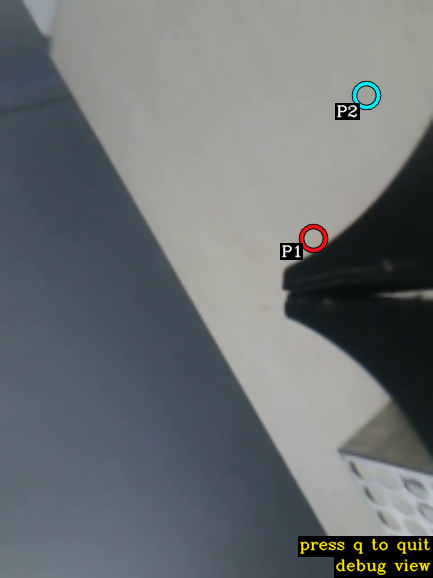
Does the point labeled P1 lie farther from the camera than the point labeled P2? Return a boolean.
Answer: true
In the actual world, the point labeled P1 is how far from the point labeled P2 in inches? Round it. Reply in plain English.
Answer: Around 5 inches, point to point.
